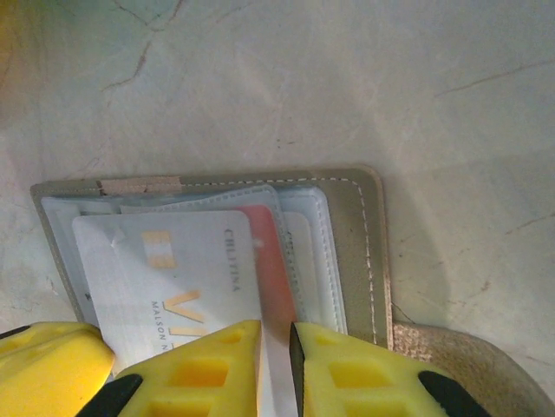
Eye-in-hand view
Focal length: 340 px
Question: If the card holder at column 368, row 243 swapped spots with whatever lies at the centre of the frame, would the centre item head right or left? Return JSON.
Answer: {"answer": "right"}

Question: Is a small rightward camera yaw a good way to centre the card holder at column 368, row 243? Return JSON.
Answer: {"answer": "yes"}

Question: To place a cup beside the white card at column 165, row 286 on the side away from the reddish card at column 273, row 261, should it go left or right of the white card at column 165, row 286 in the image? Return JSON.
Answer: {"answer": "left"}

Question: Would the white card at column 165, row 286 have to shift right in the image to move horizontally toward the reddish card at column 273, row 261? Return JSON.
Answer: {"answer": "yes"}

